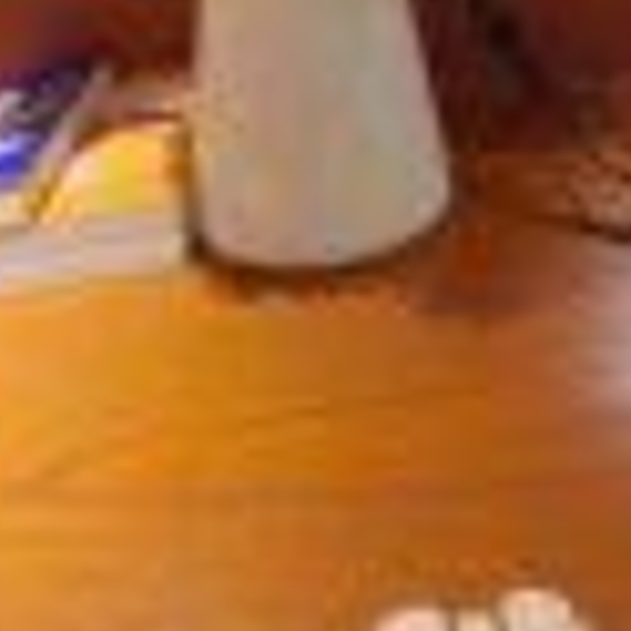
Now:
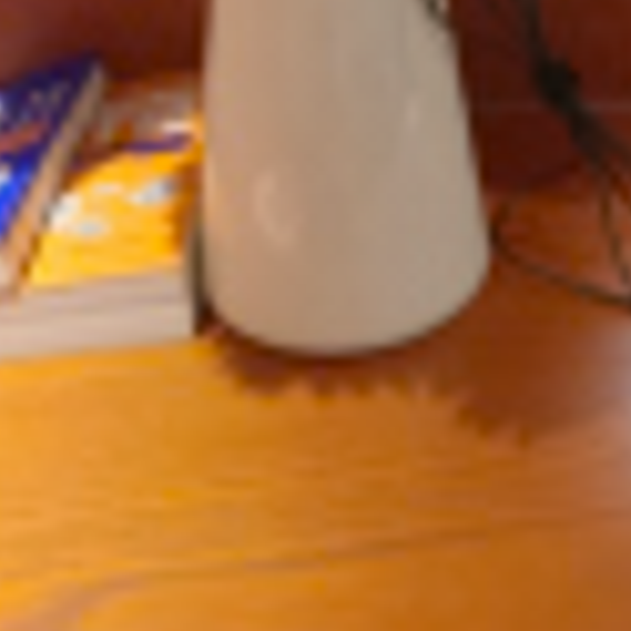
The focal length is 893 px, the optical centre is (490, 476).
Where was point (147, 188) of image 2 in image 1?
[148, 148]
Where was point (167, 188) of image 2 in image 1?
[165, 148]
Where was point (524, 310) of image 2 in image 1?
[482, 231]
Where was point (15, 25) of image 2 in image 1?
[32, 25]
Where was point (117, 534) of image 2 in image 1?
[110, 412]
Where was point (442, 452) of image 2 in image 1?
[404, 338]
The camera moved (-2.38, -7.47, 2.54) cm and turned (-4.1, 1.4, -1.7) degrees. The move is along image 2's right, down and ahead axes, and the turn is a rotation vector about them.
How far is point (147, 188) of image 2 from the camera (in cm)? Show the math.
In image 1: (148, 148)
Lens distortion: too large to triangulate
Depth ≈ 38.6 cm
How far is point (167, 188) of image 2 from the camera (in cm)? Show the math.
In image 1: (165, 148)
Lens distortion: too large to triangulate
Depth ≈ 38.5 cm
